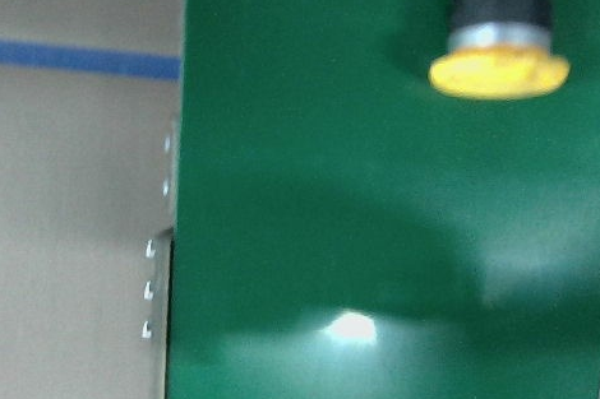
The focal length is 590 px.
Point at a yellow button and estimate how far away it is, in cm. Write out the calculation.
Location: (503, 70)
Edges: (429, 72), (568, 72)
Apparent size = 568 - 429 = 139 px
Actual size ~ 4.3 cm
Depth = focal length * actual size / apparent size = 590 * 4.3 / 139 = 18.3 cm
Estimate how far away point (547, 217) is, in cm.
19.8
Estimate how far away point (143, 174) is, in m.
0.258
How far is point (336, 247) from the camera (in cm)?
19.5
